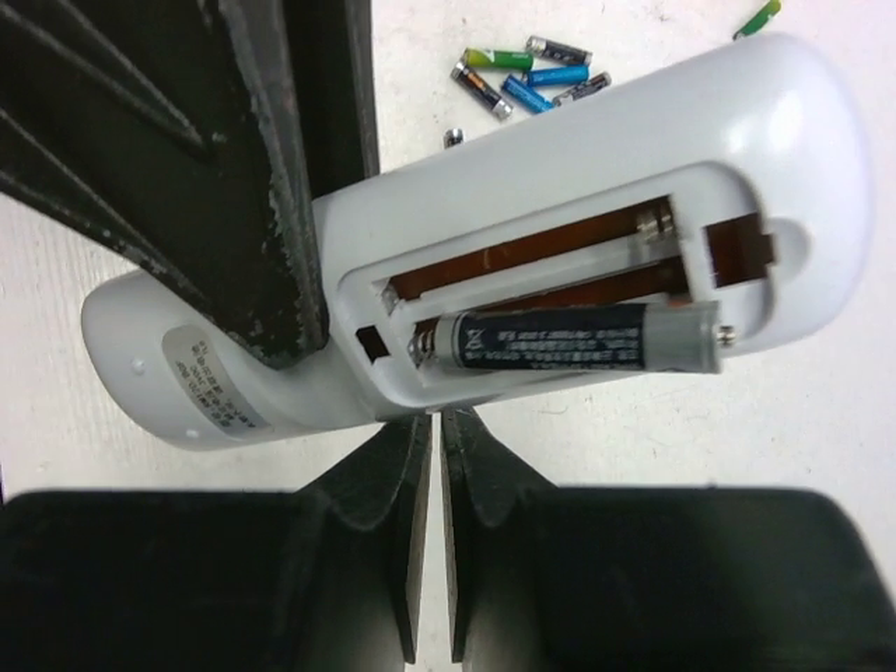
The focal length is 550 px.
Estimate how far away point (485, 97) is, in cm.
32.8
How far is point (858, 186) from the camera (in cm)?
7.4
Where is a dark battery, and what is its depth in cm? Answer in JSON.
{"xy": [623, 336], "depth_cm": 7.4}
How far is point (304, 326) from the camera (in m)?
0.095
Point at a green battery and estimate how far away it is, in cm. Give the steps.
Pixel: (473, 56)
Edges: (463, 57), (532, 61)
Size in pixels = √((532 - 463)² + (61 - 57)²) = 69 px
True size ≈ 4.3 cm
Depth = focal length · true size / size in pixels = 550 · 4.3 / 69 = 34.3 cm
